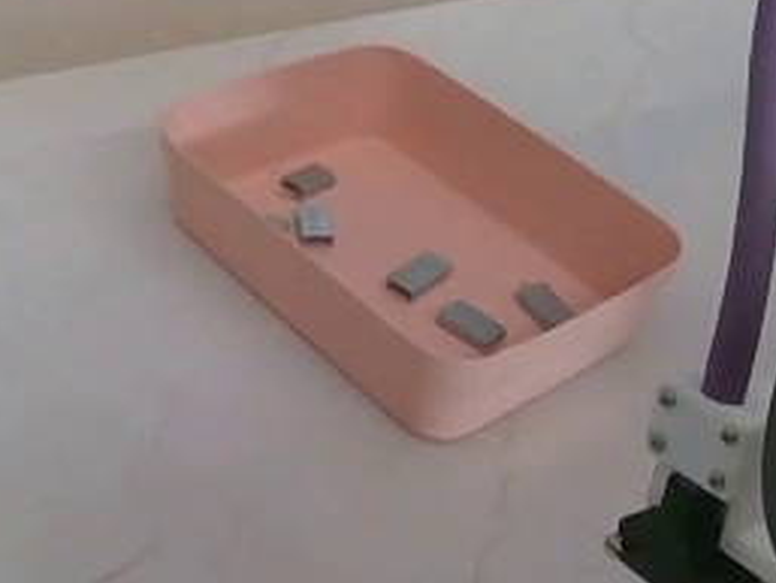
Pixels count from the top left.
- the pink tray est. width: 19.0 centimeters
- the pink tray at pixel (291,294) / the staples at pixel (421,276) distance: 6.3 centimeters
